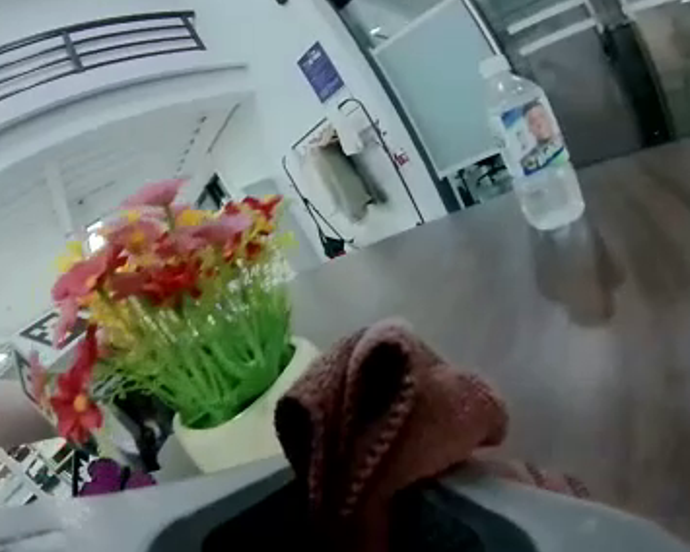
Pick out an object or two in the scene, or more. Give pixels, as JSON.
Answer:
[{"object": "cloth", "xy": [376, 438]}, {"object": "clear water bottle", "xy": [539, 152]}]

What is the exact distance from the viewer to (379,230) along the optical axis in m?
2.71

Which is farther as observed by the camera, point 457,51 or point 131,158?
point 131,158

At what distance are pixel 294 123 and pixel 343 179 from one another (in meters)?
0.94

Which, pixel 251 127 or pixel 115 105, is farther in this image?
pixel 251 127

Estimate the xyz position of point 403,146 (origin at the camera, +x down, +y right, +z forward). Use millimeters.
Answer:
(-1077, 477, 2344)

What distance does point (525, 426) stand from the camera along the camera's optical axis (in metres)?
0.13

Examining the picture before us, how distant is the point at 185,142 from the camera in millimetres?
3429

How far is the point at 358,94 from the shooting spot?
88.09 inches

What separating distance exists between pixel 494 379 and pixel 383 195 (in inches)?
97.19

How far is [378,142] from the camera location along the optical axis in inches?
90.30

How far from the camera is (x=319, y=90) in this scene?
7.799ft

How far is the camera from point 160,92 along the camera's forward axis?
2071mm

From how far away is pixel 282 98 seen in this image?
2595 mm

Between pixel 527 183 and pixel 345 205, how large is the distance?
80.00 inches

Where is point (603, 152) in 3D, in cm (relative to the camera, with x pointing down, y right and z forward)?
(-96.9, 190.6, 171.2)

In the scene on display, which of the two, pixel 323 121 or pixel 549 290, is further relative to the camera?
pixel 323 121

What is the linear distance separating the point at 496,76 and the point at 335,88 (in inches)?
96.98
